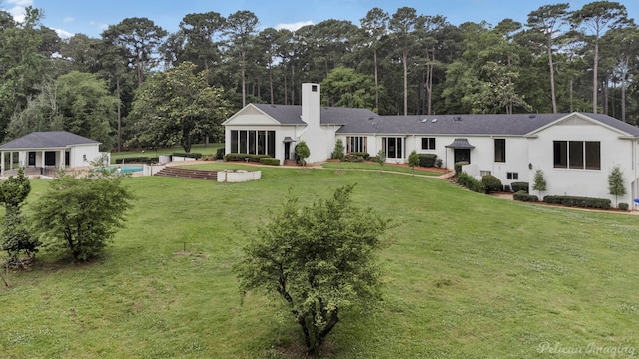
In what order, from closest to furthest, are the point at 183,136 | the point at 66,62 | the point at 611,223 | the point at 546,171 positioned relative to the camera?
1. the point at 611,223
2. the point at 546,171
3. the point at 183,136
4. the point at 66,62

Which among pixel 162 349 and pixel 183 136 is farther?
pixel 183 136

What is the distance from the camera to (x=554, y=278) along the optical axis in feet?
44.8

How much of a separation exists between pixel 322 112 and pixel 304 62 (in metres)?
39.2

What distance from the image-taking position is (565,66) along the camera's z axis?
54.7 m

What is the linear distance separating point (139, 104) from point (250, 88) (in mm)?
35440

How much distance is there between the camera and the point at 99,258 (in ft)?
48.5

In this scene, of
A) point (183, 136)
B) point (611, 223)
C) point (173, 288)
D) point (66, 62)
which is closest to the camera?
point (173, 288)

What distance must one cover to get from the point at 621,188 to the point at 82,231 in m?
29.9

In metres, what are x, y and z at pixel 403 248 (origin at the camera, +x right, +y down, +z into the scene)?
(3.26, 2.68, 16.33)

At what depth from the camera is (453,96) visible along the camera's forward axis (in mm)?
60156

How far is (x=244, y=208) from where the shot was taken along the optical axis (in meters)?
21.7

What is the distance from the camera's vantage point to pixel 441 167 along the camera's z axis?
123ft

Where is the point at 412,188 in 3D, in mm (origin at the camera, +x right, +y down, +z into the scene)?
(6098, 620, 27594)

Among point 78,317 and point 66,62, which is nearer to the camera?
point 78,317

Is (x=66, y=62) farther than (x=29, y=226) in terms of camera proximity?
Yes

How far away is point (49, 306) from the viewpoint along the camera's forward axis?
1108cm

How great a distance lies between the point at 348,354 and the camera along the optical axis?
29.9 ft

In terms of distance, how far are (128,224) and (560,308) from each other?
16672mm

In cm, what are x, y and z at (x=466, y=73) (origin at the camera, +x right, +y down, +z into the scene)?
(1905, -1376, 5466)

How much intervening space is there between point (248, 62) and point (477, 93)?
36363 millimetres

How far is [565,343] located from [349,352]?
4.82 metres

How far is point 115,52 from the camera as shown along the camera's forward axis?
222 ft
